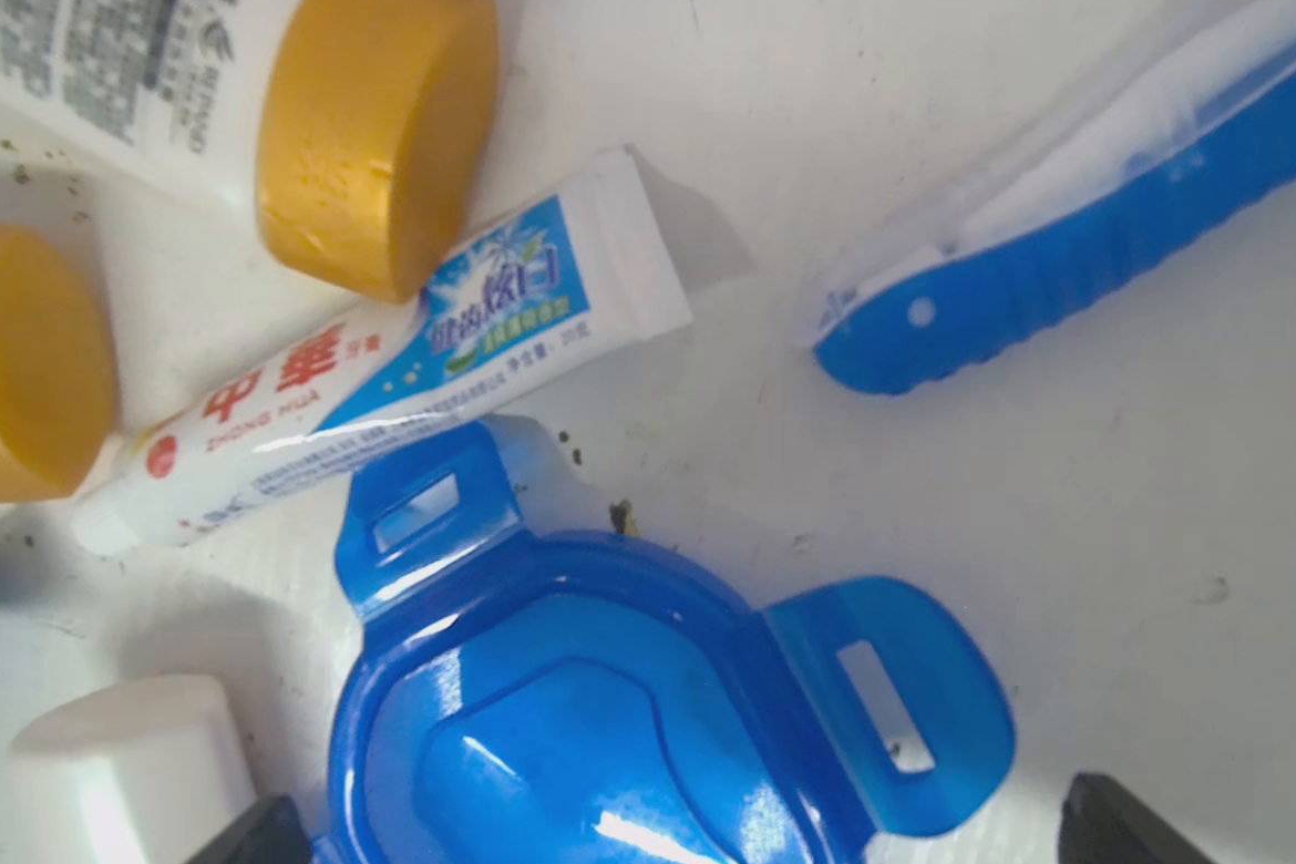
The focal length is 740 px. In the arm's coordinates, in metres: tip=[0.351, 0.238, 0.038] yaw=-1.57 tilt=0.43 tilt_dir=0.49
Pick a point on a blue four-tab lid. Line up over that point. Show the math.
Blue four-tab lid: at (586, 793)
Where the gripper would land: (661, 770)
Error right in the image ≈ -0.011 m
Error up in the image ≈ -0.005 m
Image right, in the arm's axes = (cos(yaw), sin(yaw)) = (cos(-1.57), sin(-1.57)) = (0.001, -1.000)
Image up, in the arm's axes = (-sin(yaw), cos(yaw)) = (1.000, 0.001)
Move = error right * image right + error up * image up = -0.011 * (0.001, -1.000) + (-0.005) * (1.000, 0.001) = (-0.005, 0.011) m
New position = tip + move = (0.351, 0.238) + (-0.005, 0.011) = (0.346, 0.249) m
Distance to move = sqrt((-0.005)^2 + 0.011^2) = 0.012 m
Lined up before moving (within 0.02 m)? 0.012 < 0.02, so yes
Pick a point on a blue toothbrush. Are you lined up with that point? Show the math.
Blue toothbrush: at (1245, 173)
Where the gripper would land: (661, 770)
Error right in the image ≈ 0.067 m
Error up in the image ≈ 0.077 m
Image right, in the arm's axes = (cos(yaw), sin(yaw)) = (cos(-1.57), sin(-1.57)) = (0.001, -1.000)
Image up, in the arm's axes = (-sin(yaw), cos(yaw)) = (1.000, 0.001)
Move = error right * image right + error up * image up = 0.067 * (0.001, -1.000) + 0.077 * (1.000, 0.001) = (0.077, -0.067) m
New position = tip + move = (0.351, 0.238) + (0.077, -0.067) = (0.428, 0.171) m
Distance to move = sqrt(0.077^2 + (-0.067)^2) = 0.102 m
Lined up (within 0.02 m)? 0.102 >= 0.02, so no
